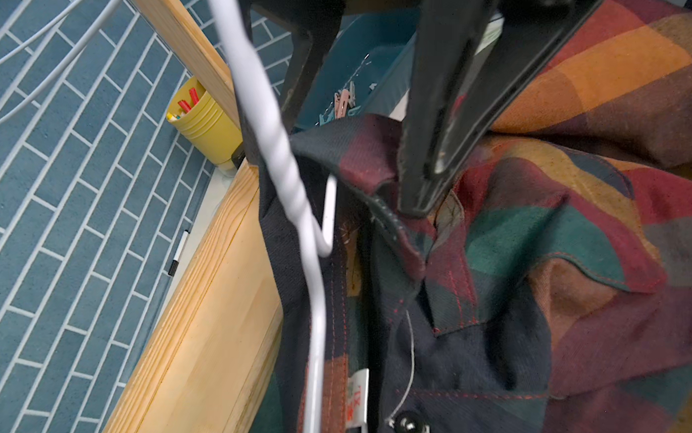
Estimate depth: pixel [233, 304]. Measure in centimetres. 49.6 centimetres
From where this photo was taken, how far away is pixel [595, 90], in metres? 0.201 metres
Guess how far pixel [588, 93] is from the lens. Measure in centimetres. 20.1 centimetres
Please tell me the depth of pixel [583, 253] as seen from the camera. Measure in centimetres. 12.8 centimetres
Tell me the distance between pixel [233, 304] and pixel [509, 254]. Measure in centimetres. 44.5 centimetres
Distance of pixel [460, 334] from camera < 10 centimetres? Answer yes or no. No
